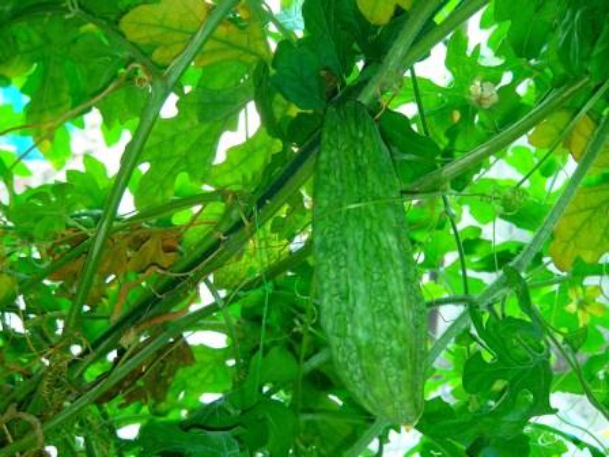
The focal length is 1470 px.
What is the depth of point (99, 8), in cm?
114.9
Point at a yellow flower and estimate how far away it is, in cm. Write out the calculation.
Pixel: (585, 303)
Edges: (581, 287), (589, 321)
Size in pixels = √((589 − 581)² + (321 − 287)²) = 35 px
True size ≈ 3.3 cm
Distance from the camera = focal length × true size ÷ size in pixels = 1470 × 3.3 ÷ 35 = 138.6 cm
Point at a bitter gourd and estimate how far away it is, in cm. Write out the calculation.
Pixel: (367, 269)
Edges: (343, 104), (392, 422)
Size in pixels = √((392 − 343)² + (422 − 104)²) = 322 px
True size ≈ 20.7 cm
Distance from the camera = focal length × true size ÷ size in pixels = 1470 × 20.7 ÷ 322 = 94.5 cm
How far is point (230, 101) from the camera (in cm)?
117.6
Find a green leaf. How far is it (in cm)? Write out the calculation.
Pixel: (193, 132)
Edges: (137, 206), (244, 65)
Size in pixels = √((244 − 137)² + (206 − 65)²) = 177 px
True size ≈ 14.2 cm
Distance from the camera = focal length × true size ÷ size in pixels = 1470 × 14.2 ÷ 177 = 117.9 cm
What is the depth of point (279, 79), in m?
1.02
